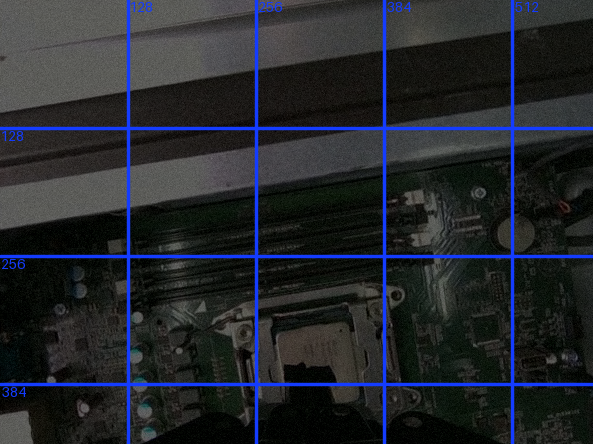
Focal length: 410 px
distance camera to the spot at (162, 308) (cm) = 21
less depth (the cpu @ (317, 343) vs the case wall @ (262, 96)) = case wall
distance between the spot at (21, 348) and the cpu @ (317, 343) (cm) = 16
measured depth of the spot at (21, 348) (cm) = 21
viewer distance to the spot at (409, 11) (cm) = 23
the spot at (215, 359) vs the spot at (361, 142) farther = spot at (215, 359)
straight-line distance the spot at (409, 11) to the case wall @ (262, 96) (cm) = 21
